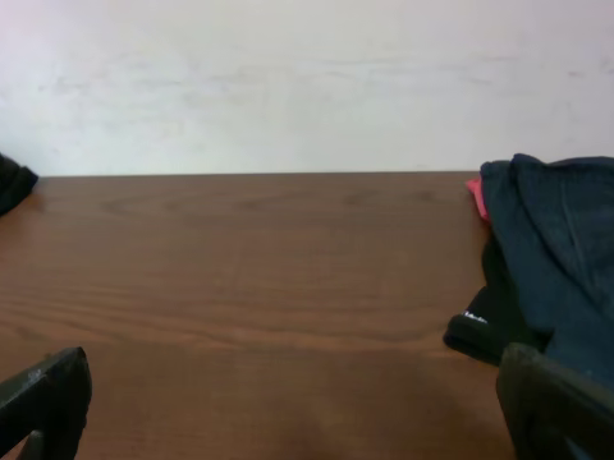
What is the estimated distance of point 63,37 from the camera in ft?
1.817

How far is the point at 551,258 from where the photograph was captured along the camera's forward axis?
38.3 centimetres

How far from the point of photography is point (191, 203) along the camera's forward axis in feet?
1.822

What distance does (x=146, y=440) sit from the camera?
26.3cm

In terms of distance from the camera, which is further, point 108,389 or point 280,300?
point 280,300

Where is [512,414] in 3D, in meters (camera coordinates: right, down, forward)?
(0.046, 0.041, 0.095)

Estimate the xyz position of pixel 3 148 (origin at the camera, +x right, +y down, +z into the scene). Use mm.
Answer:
(-495, -132, 649)

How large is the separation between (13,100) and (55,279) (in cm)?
36.1

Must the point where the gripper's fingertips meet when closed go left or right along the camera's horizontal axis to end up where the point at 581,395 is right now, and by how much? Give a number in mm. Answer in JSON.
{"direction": "right", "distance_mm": 51}

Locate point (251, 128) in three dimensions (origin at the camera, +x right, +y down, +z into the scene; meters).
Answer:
(-0.081, -0.148, 0.599)

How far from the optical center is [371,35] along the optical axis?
1.723 ft

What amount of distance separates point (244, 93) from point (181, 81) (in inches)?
3.61

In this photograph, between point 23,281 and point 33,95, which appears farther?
point 33,95

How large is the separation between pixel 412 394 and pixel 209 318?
177 mm

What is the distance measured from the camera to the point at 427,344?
324 mm

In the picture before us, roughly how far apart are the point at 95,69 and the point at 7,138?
8.23 inches

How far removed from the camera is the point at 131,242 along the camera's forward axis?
47.6 cm

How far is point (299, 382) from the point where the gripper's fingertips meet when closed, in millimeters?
216

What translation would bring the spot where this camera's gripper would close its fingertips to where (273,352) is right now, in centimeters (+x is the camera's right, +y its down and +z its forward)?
(-2.3, 6.1, 22.8)

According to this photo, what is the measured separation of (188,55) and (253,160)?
0.557 ft

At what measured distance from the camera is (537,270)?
370 millimetres

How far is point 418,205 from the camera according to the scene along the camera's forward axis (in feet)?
1.715

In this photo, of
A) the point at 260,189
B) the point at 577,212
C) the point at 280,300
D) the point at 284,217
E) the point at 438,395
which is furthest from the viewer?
the point at 260,189

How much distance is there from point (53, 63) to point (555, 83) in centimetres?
68.4

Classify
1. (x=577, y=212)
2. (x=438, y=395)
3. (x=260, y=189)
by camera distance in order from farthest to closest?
1. (x=260, y=189)
2. (x=577, y=212)
3. (x=438, y=395)

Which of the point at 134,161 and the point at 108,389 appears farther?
the point at 134,161

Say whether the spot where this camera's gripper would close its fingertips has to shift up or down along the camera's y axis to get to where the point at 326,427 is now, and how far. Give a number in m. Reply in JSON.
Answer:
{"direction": "down", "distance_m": 0.092}
